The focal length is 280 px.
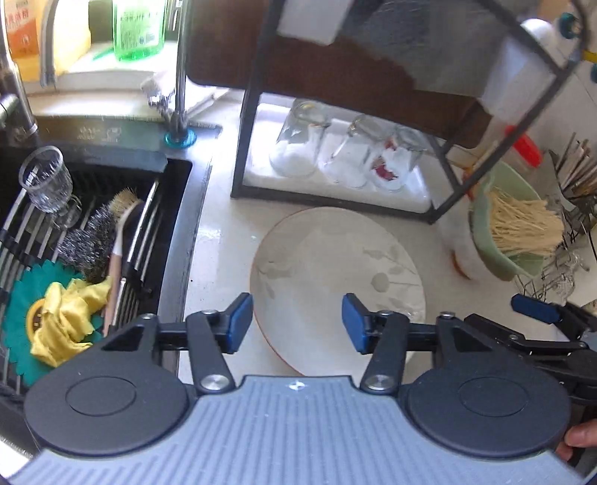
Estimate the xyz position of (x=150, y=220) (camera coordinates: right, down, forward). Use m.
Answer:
(-0.168, -0.016, 0.287)

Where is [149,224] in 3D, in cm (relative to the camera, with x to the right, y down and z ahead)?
(-16.9, -1.3, 28.7)

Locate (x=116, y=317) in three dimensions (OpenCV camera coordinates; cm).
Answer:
(-17.5, 8.0, 22.0)

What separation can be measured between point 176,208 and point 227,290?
12.3 centimetres

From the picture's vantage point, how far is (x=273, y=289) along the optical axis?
0.26m

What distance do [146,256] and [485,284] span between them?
475 mm

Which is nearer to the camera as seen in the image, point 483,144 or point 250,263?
point 250,263

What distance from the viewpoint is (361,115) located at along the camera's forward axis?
0.31m

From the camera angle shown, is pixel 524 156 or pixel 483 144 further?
pixel 483 144

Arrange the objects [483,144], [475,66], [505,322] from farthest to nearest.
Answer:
[483,144]
[505,322]
[475,66]

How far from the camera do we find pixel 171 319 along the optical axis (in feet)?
0.74

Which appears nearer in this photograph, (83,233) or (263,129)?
(83,233)

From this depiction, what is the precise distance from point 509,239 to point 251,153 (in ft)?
1.12

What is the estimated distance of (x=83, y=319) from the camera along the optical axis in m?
0.24

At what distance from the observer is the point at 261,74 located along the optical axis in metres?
0.18

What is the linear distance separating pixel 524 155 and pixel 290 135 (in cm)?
39.7

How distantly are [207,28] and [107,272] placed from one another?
294 millimetres

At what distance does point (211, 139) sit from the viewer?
0.35 metres

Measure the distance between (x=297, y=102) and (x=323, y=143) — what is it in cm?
6.8

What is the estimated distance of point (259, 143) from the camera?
0.35 meters

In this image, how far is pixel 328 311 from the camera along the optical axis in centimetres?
27.1

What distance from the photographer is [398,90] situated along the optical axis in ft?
0.92

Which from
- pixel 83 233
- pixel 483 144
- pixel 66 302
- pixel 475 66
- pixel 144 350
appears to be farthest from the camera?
pixel 483 144
